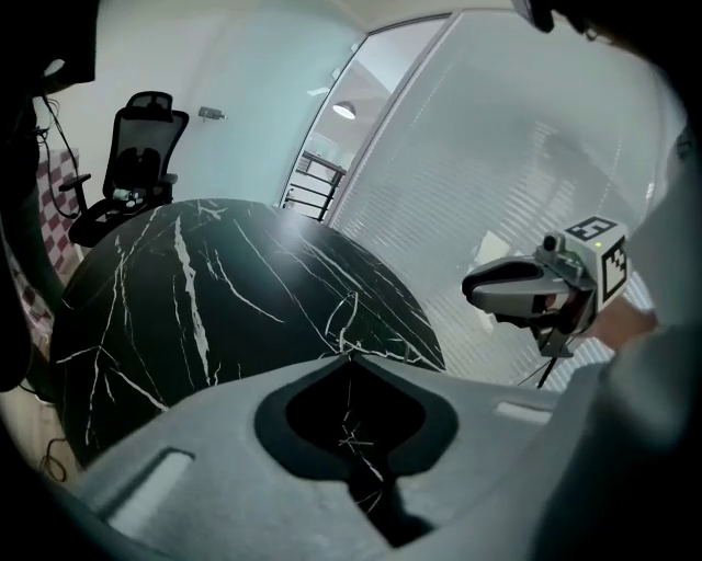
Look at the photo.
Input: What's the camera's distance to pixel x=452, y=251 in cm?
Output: 51.3 cm
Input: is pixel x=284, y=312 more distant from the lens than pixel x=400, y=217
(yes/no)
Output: no
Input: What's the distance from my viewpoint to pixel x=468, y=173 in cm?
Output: 45.1 cm
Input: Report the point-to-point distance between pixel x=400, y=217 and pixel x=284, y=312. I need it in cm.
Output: 58.2 cm
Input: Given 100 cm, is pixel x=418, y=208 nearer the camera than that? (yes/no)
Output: yes
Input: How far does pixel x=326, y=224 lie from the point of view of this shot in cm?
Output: 95.5 cm
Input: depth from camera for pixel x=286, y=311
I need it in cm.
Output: 26.2 cm
